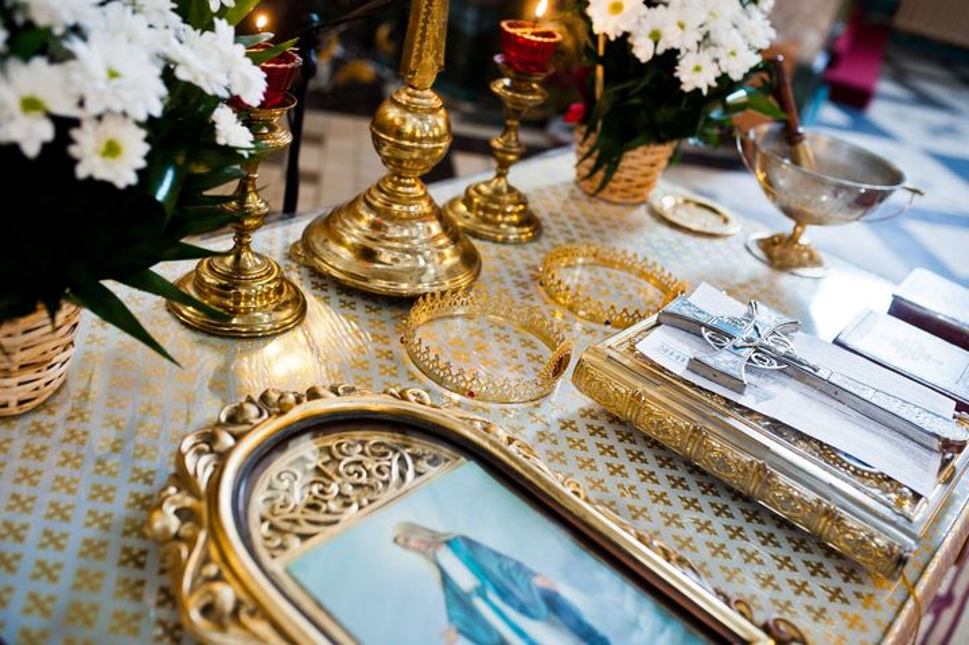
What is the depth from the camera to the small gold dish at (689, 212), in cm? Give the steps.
Edges: (650, 200), (739, 230)
Real span across the line of sight ~ 16.3 cm
Span in pixels = sqrt((739 - 650)**2 + (230 - 200)**2) = 94 px
Focal length ~ 890 px
Depth = focal length * real span / span in pixels = 890 * 16.3 / 94 = 154.3 cm
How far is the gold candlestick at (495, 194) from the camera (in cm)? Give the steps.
Edges: (544, 73), (481, 239)
Real span across the line of sight ~ 26.8 cm
Span in pixels = sqrt((544 - 481)**2 + (239 - 73)**2) = 178 px
Depth = focal length * real span / span in pixels = 890 * 26.8 / 178 = 134.0 cm
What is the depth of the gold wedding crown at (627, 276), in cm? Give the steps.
Edges: (542, 258), (686, 291)
Real span across the line of sight ~ 20.2 cm
Span in pixels = sqrt((686 - 542)**2 + (291 - 258)**2) = 148 px
Depth = focal length * real span / span in pixels = 890 * 20.2 / 148 = 121.5 cm
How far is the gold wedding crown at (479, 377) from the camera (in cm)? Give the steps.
Edges: (404, 324), (565, 372)
Real span across the line of sight ~ 18.8 cm
Span in pixels = sqrt((565 - 404)**2 + (372 - 324)**2) = 168 px
Depth = focal length * real span / span in pixels = 890 * 18.8 / 168 = 99.6 cm
